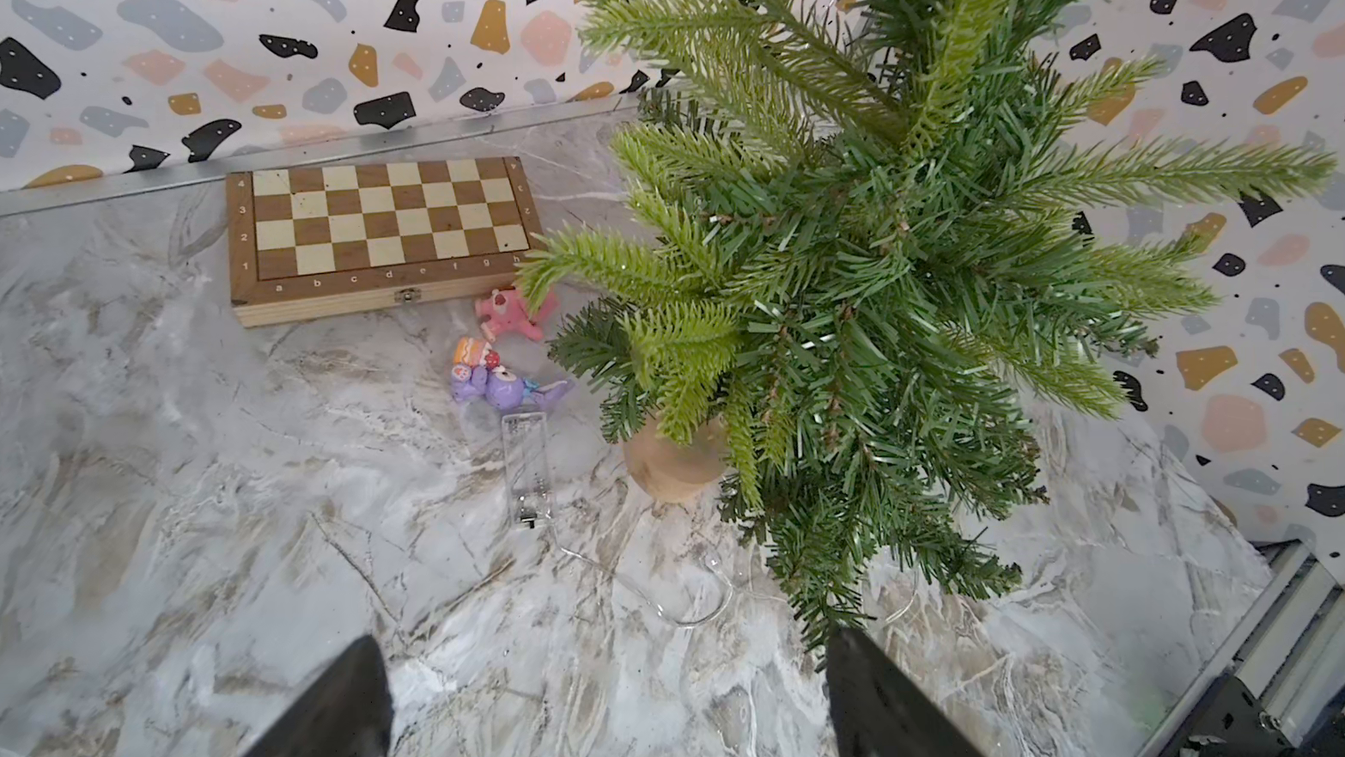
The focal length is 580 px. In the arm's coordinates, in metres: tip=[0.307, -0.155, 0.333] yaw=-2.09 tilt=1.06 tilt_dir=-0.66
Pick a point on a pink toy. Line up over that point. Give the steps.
Pink toy: pixel (505, 314)
Going straight down, the gripper lands at: (489, 717)
Error right in the image ≈ -0.018 m (measured parallel to the ground, though from here the point appears right of the landing spot)
Error up in the image ≈ 0.260 m
Image right, in the arm's axes = (cos(yaw), sin(yaw)) = (cos(-2.09), sin(-2.09)) = (-0.496, -0.868)
Image up, in the arm's axes = (-sin(yaw), cos(yaw)) = (0.868, -0.496)
Move = error right × image right + error up × image up = -0.018 × (-0.496, -0.868) + 0.260 × (0.868, -0.496) = (0.235, -0.113) m
New position = tip + move = (0.307, -0.155) + (0.235, -0.113) = (0.542, -0.268) m
Length of the move = √(0.235² + (-0.113)²) = 0.261 m
Lined up to begin with (within 0.02 m)? 0.261 ≥ 0.02, so no
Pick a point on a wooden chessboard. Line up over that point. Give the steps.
Wooden chessboard: pixel (344, 239)
Going straight down, the gripper lands at: (489, 717)
Error right in the image ≈ -0.148 m
Error up in the image ≈ 0.298 m
Image right, in the arm's axes = (cos(yaw), sin(yaw)) = (cos(-2.09), sin(-2.09)) = (-0.496, -0.868)
Image up, in the arm's axes = (-sin(yaw), cos(yaw)) = (0.868, -0.496)
Move = error right × image right + error up × image up = -0.148 × (-0.496, -0.868) + 0.298 × (0.868, -0.496) = (0.332, -0.019) m
New position = tip + move = (0.307, -0.155) + (0.332, -0.019) = (0.639, -0.174) m
Length of the move = √(0.332² + (-0.019)²) = 0.333 m
Lined up to begin with (within 0.02 m)? 0.333 ≥ 0.02, so no
